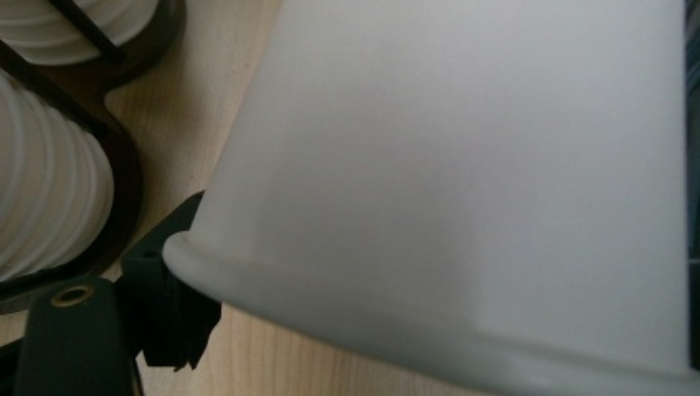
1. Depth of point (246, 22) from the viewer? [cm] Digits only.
19.7
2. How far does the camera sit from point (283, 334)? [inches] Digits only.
7.0
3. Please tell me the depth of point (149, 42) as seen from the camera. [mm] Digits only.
175
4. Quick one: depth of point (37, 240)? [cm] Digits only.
12.1
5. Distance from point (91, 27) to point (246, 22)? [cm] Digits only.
7.6
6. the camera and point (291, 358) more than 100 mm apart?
Yes.
